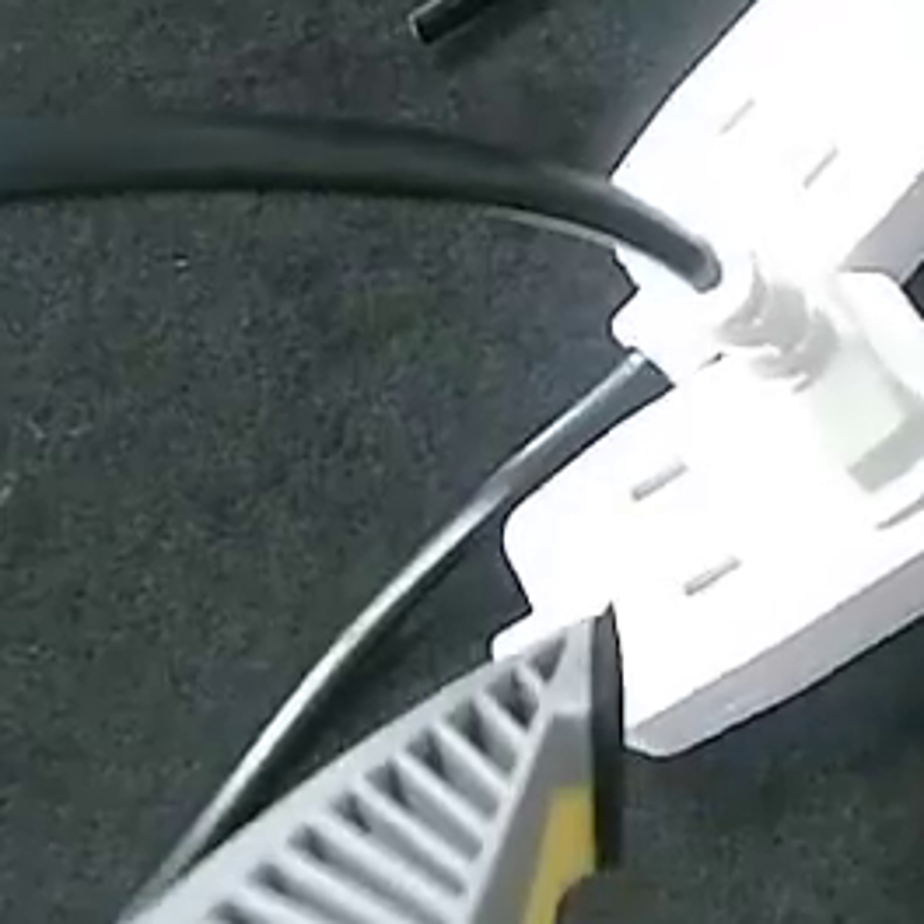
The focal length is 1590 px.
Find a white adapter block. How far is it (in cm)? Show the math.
Location: (757, 544)
Opposite edges: (661, 401), (832, 670)
Size in the image = √((832 − 661)² + (670 − 401)²) = 319 px
Physical size ≈ 3.1 cm
Depth = focal length × physical size / size in the image = 1590 × 3.1 / 319 = 15.5 cm
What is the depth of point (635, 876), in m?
0.165
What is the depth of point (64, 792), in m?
0.185
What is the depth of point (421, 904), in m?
0.093
